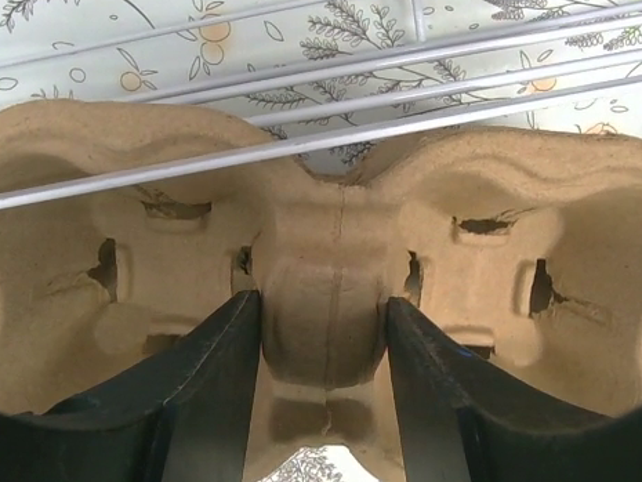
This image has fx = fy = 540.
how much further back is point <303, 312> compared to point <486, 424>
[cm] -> 7.7 centimetres
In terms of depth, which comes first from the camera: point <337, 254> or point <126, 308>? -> point <337, 254>
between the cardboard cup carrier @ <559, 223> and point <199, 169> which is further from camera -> the cardboard cup carrier @ <559, 223>
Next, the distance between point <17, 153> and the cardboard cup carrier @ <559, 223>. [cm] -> 16.0 centimetres
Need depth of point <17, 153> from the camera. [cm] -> 13.3 centimetres
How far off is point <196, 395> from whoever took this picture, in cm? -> 7.9 centimetres
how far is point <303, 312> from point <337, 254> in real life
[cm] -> 1.7 centimetres
